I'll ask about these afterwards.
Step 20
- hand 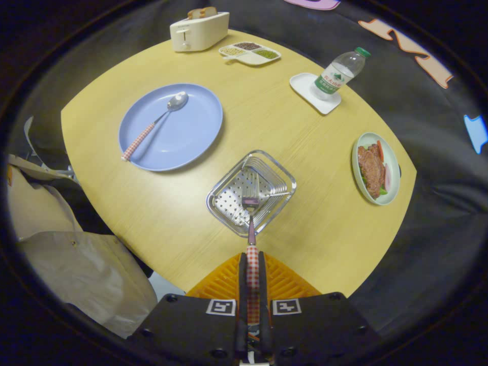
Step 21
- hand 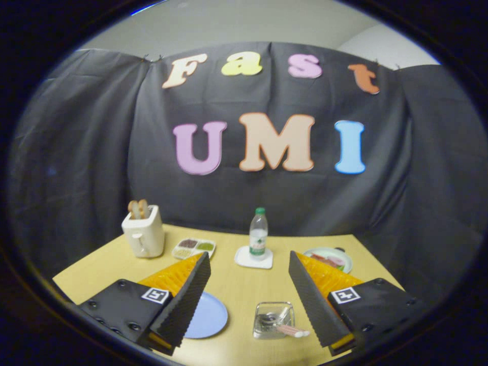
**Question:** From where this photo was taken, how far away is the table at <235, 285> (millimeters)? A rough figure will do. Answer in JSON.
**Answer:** {"result_mm": 416}

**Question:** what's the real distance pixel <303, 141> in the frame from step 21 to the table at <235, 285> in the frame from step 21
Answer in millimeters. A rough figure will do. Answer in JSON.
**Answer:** {"result_mm": 717}

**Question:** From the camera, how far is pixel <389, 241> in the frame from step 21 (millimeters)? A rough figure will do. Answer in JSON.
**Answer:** {"result_mm": 592}

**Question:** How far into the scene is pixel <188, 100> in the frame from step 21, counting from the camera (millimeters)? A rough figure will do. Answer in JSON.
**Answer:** {"result_mm": 782}

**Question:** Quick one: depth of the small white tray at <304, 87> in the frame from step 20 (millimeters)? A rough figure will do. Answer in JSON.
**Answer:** {"result_mm": 355}

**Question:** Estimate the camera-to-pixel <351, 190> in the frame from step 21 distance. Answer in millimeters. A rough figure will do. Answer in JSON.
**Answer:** {"result_mm": 692}

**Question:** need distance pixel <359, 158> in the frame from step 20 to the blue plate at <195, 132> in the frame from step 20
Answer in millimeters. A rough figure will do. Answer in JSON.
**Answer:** {"result_mm": 365}

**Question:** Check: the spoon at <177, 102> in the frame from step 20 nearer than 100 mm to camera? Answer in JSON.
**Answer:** {"result": false}

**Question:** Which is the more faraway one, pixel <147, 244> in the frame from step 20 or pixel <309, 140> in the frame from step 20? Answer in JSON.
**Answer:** {"result": "pixel <309, 140> in the frame from step 20"}

